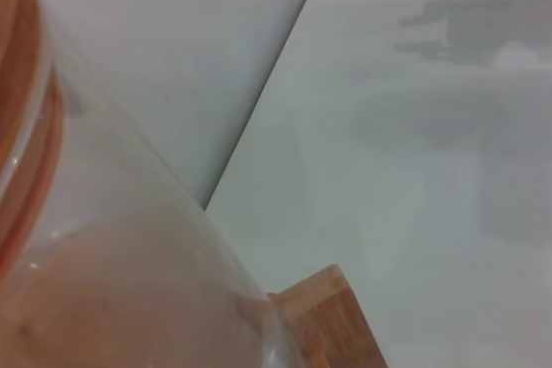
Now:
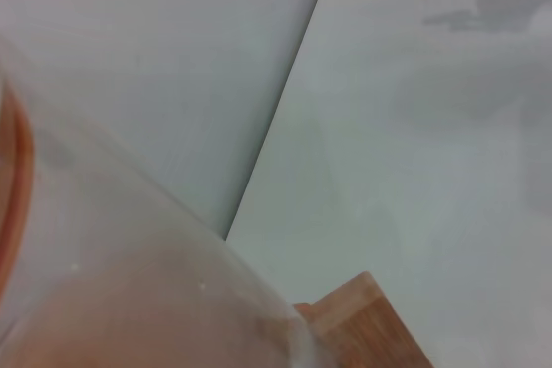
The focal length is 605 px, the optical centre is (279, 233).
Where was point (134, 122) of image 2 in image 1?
[115, 107]
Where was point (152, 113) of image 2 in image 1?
[134, 101]
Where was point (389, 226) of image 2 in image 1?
[352, 232]
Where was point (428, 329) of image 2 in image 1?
[383, 331]
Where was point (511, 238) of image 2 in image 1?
[465, 252]
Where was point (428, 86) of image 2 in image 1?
[399, 104]
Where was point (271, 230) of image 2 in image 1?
[239, 227]
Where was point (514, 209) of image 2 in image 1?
[470, 225]
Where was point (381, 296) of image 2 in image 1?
[347, 287]
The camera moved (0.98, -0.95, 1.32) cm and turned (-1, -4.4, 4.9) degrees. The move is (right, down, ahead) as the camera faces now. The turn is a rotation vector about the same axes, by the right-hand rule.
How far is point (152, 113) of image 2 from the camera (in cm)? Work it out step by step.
In image 1: (134, 101)
Lens distortion: small
With the camera's turn undone = (134, 101) rotated by (1, 4.4, -4.9) degrees = (171, 103)
Shift in x = 171 − 152 = 19 px
Pixels from centre = 171 − 279 = -108 px
Depth = (focal length × move right − pixels from centre × move ahead) / shift = (605 × 0.98 − (-108) × 1.32) / 19 = (592.9 − (-142.56)) / 19 = 735.46 / 19 = 38.7 cm
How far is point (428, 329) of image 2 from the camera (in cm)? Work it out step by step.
In image 1: (383, 331)
Lens distortion: small
With the camera's turn undone = (383, 331) rotated by (1, 4.4, -4.9) degrees = (439, 310)
Shift in y = 310 − 329 = -19 px
Pixels from centre = 310 − 233 = 77 px
Depth = (focal length × move down − pixels from centre × move ahead) / shift = (605 × (-0.95) − 77 × 1.32) / (-19) = (-574.75 − 101.64) / (-19) = -676.39 / (-19) = 35.6 cm
